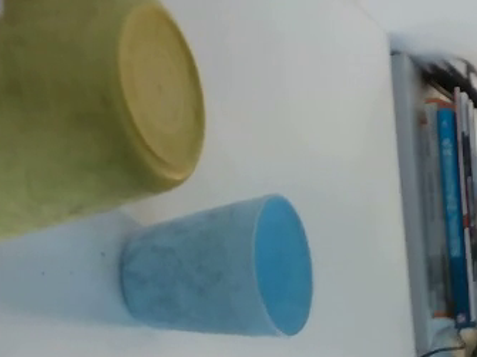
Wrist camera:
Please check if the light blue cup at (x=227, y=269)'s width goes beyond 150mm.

No.

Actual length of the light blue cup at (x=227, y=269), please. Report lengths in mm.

Estimated 107mm.

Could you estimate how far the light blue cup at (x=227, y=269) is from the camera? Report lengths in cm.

Around 43.4cm.

